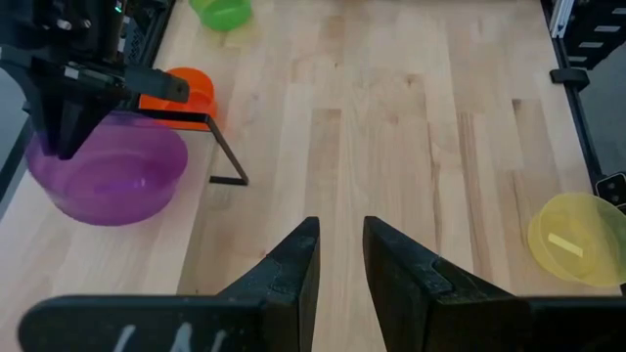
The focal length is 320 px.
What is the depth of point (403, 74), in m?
0.548
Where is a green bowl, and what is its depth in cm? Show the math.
Location: (227, 16)
Edges: (200, 15), (250, 15)
Size in pixels = 250 - 200 = 50 px
Actual size: about 9.4 cm
Depth = focal length * actual size / size in pixels = 320 * 9.4 / 50 = 60.2 cm
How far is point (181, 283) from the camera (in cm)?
29.2
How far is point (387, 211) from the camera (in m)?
0.453
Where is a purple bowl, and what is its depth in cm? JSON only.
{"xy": [115, 197], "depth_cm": 25.4}
